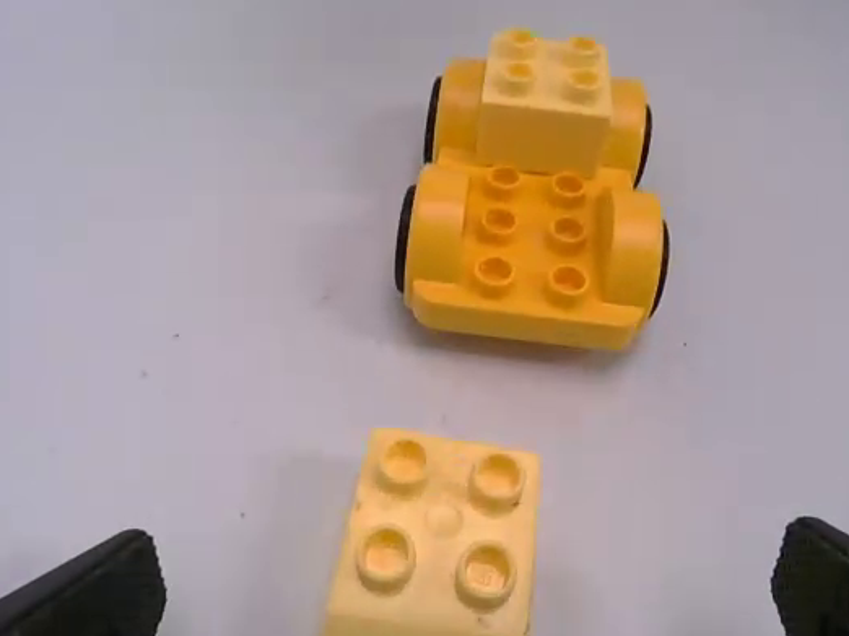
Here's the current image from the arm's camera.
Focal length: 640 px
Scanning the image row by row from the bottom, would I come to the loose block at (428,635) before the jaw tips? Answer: yes
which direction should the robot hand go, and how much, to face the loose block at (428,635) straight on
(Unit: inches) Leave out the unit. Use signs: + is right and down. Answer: (-0.2, +0.4)
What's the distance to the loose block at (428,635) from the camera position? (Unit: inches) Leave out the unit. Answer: 3.7
